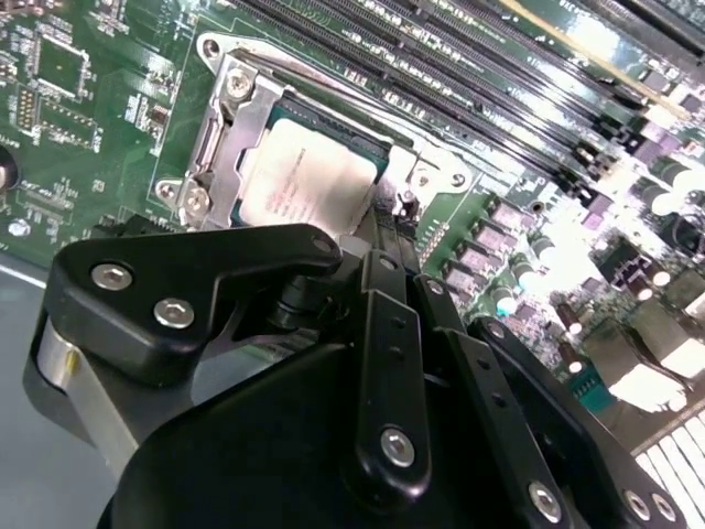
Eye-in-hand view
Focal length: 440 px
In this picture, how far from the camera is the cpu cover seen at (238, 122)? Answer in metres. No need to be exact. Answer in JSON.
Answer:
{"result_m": 0.15}
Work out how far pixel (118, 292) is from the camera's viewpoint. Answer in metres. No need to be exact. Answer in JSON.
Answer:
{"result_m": 0.07}
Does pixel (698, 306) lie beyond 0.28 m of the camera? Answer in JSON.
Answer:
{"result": false}
